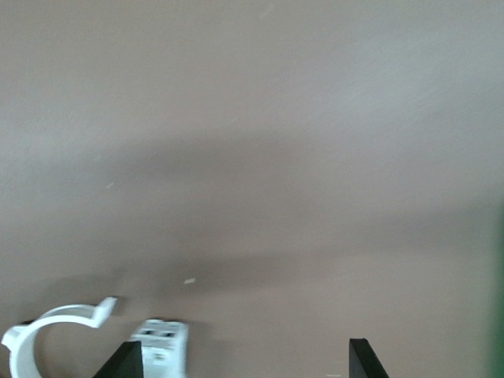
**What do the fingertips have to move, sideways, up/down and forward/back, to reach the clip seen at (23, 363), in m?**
0.213 m to the left; 0.091 m down; 0.147 m forward

